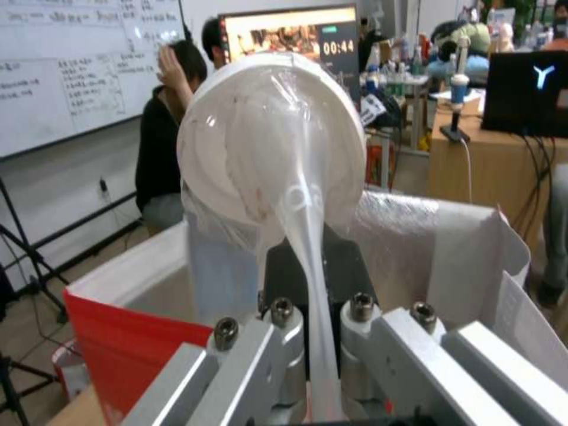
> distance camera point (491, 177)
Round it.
Roughly 1.17 m.
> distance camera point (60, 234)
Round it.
Roughly 2.02 m.
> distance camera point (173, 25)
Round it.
Roughly 2.37 m.
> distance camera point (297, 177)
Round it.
Roughly 0.14 m.
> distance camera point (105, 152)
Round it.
Roughly 2.25 m.
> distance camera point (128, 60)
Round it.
Roughly 2.13 m.
